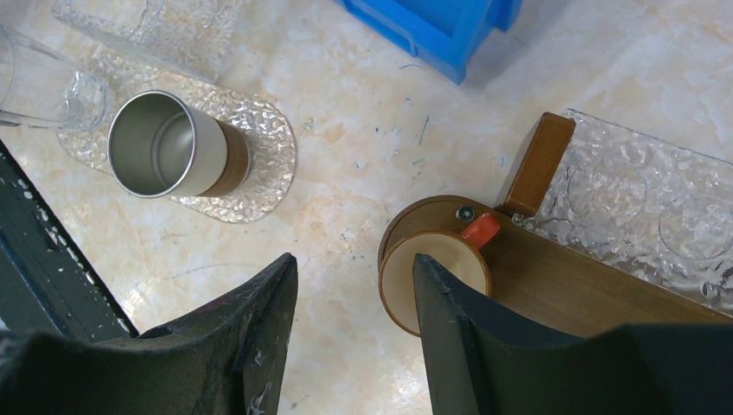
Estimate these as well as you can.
- checking depth order, the point at column 350, row 244 or the wooden stand near column 553, row 294 nearer the camera?
a) the wooden stand near column 553, row 294
b) the point at column 350, row 244
- a) the wooden stand near column 553, row 294
- Can you tell how far the point at column 310, row 327 is from the camera?
a) 190 cm
b) 32 cm
c) 58 cm
d) 105 cm
- b) 32 cm
- Find the depth of the point at column 26, row 236.
a) 11 cm
b) 41 cm
c) 21 cm
- b) 41 cm
- Estimate the extra distance from the camera to the point at column 177, row 67 compared with the point at column 616, row 303.
a) 14 cm
b) 8 cm
- b) 8 cm
- the depth at the point at column 66, row 168?
a) 187 cm
b) 18 cm
c) 40 cm
d) 86 cm
- c) 40 cm
- what is distance of the point at column 183, row 44 to the camera
a) 36 cm
b) 159 cm
c) 76 cm
- a) 36 cm
